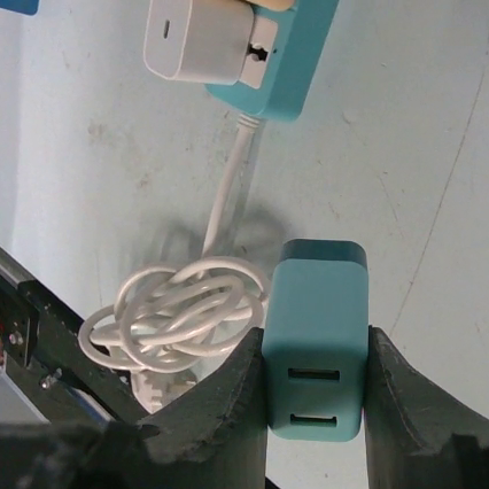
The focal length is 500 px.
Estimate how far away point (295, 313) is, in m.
0.12
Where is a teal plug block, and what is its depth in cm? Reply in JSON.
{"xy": [316, 333], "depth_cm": 11.8}
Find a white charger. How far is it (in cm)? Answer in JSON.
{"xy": [201, 40], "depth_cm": 22.2}
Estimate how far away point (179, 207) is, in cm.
34.8
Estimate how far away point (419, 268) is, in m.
0.26
